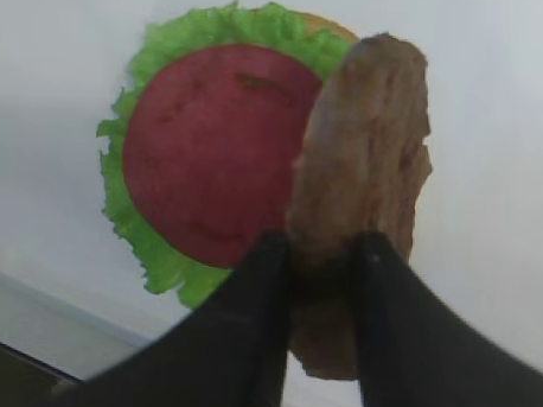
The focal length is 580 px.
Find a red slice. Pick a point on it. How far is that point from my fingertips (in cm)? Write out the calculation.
Where the fingertips would meet: pixel (323, 276), depth ≈ 12.2 cm
Red slice: pixel (218, 122), depth ≈ 21.4 cm
Ahead = object depth - fingertip depth = 21.4 - 12.2 = 9.2 cm
Right of the fingertips ≈ -3.9 cm
Down from the fingertips ≈ -3.8 cm
Total distance = sqrt(ahead^2 + right^2 + down^2) = sqrt(9.2^2 + (-3.9)^2 + (-3.8)^2) = 10.7 cm
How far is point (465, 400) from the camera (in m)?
0.059
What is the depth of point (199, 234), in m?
0.221
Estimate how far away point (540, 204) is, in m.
0.229
